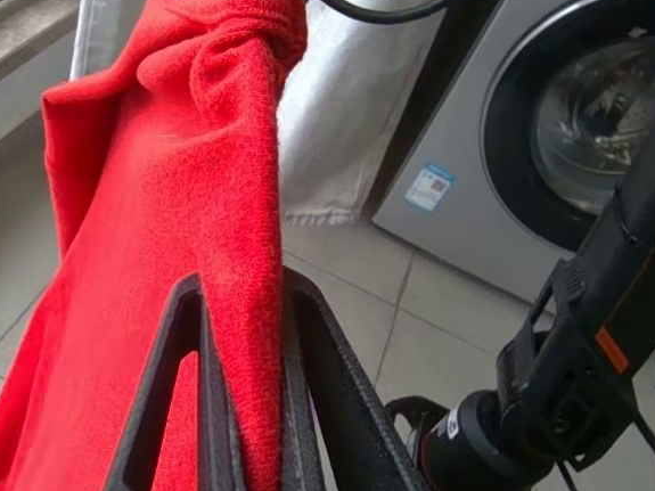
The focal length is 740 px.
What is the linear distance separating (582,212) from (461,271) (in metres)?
0.306

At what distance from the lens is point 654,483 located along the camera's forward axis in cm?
157.7

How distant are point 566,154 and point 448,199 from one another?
23.7cm

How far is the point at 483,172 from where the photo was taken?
1.588m

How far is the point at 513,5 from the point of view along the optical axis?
56.59 inches

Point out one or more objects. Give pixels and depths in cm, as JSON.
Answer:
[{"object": "washing machine", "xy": [608, 106], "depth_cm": 163.9}]

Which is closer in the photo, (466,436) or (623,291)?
(623,291)

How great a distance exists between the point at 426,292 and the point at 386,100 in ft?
2.869

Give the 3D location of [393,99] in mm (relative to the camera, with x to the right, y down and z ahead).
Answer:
(66, -159, 871)

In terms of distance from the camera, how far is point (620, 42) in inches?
58.09

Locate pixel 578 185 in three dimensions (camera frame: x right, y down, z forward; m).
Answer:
(0.477, -0.112, 1.601)

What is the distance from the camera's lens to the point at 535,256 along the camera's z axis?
166.4 cm

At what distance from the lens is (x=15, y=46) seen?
1270mm

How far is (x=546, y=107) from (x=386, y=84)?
0.805 meters

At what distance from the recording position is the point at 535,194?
62.00 inches

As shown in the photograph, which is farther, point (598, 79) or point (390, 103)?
point (598, 79)

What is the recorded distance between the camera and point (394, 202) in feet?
5.558

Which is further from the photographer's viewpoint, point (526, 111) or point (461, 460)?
point (526, 111)
